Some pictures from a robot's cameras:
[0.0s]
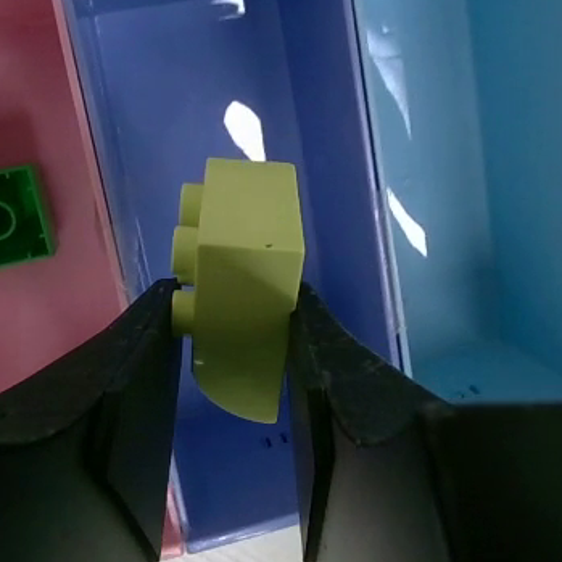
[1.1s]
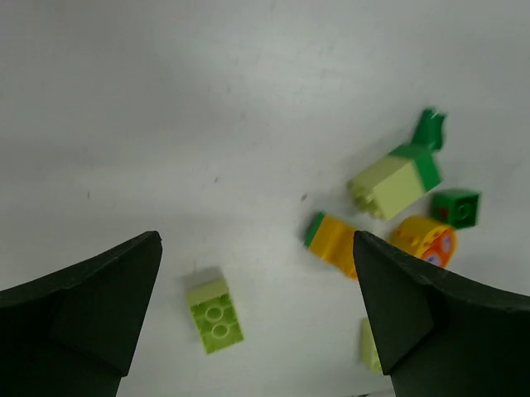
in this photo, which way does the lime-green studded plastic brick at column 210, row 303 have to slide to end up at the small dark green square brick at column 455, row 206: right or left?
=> right
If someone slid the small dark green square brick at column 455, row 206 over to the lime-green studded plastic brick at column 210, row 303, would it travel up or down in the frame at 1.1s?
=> down
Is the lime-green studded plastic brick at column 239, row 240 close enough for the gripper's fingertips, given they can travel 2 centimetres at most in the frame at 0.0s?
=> no
